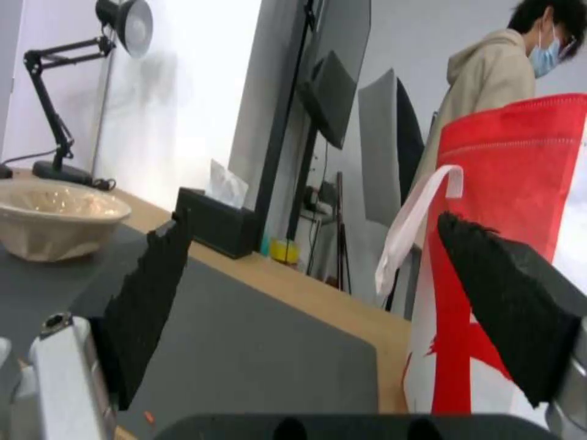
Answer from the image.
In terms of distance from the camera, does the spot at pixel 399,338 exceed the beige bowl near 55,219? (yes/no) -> Yes.
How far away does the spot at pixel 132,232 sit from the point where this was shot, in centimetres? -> 70.5
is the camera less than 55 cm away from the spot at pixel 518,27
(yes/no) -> No.
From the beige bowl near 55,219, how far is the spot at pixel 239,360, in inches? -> 11.6
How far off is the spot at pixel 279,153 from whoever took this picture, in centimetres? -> 107.2
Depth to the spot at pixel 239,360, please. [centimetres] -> 40.5
